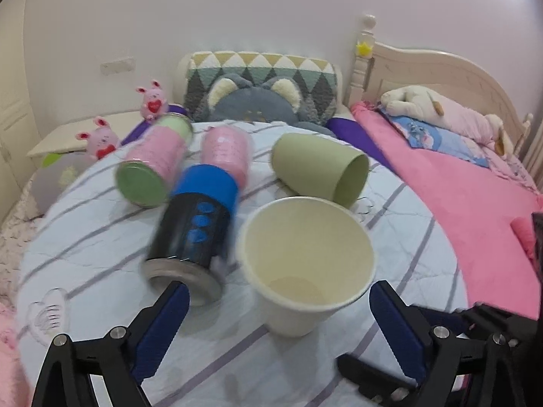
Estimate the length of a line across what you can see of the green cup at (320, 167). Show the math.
Actual size ≈ 11.9 cm
Endpoints: (270, 154), (366, 180)
Size in the image = √((366 − 270)² + (180 − 154)²) = 99 px
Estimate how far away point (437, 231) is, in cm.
26.2
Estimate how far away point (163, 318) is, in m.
0.08
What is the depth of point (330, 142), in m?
0.24
